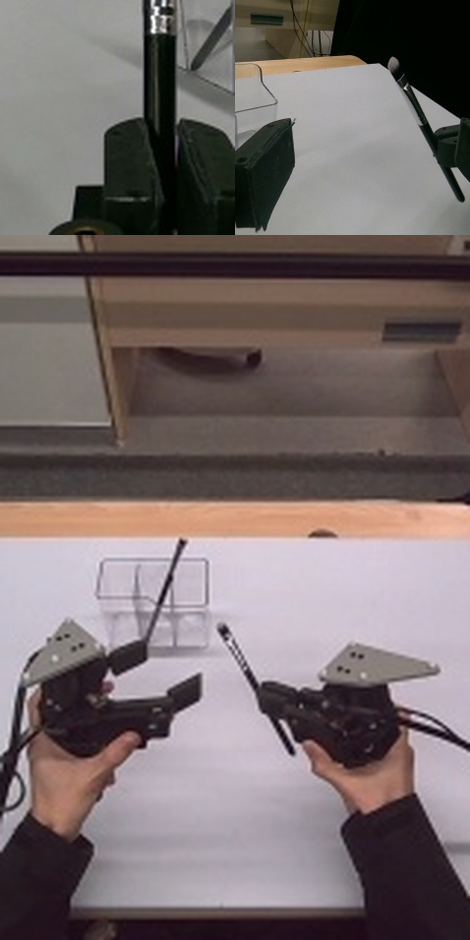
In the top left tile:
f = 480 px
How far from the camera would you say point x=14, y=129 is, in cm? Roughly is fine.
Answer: 33 cm.
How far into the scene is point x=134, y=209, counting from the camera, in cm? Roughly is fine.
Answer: 7 cm.
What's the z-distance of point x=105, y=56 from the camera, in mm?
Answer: 373 mm.
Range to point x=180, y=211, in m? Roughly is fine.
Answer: 0.09 m.
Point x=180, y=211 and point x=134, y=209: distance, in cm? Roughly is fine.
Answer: 2 cm.
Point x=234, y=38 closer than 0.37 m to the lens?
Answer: Yes.
